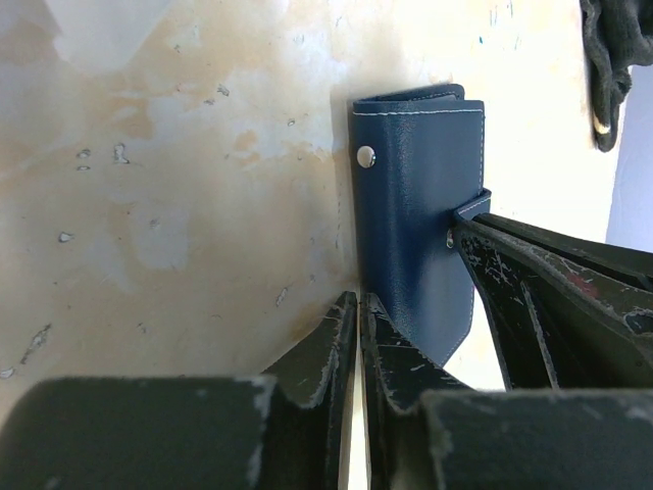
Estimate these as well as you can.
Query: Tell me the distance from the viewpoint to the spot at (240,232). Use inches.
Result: 4.5
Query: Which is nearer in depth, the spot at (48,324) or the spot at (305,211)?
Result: spot at (48,324)
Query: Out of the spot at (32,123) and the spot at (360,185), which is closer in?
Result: spot at (32,123)
